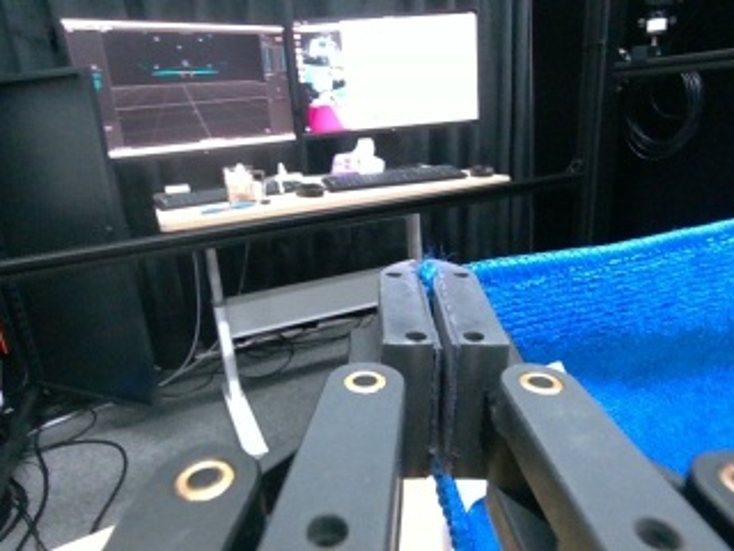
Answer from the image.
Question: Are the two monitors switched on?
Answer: Yes, both monitors are showing something on their screens.

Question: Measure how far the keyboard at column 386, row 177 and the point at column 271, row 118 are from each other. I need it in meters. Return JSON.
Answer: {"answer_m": 0.42}

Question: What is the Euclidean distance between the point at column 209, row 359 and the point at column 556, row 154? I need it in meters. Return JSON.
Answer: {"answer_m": 1.49}

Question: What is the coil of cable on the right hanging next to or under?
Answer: Under a dark horizontal rail

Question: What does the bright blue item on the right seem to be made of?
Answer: Soft fabric

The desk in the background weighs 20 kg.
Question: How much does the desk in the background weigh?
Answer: The desk weighs 20 kg.

